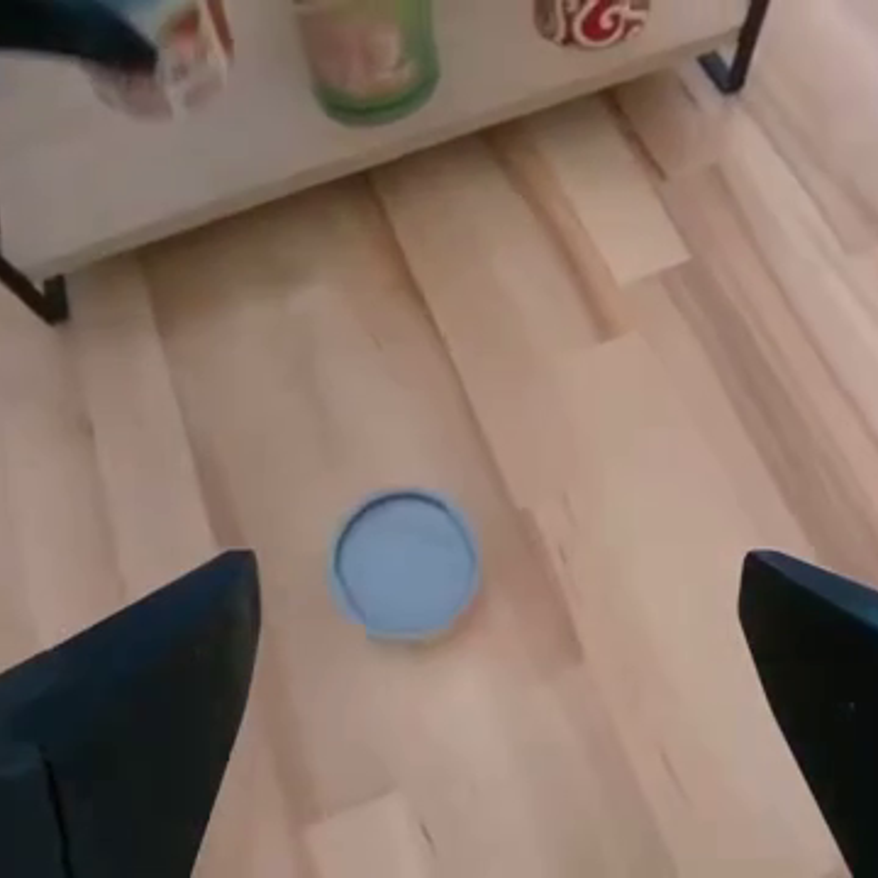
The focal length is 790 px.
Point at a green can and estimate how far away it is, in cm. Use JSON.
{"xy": [371, 47], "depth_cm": 35.8}
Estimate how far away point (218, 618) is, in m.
0.089
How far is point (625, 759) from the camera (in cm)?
31.9
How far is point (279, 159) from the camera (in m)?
0.398
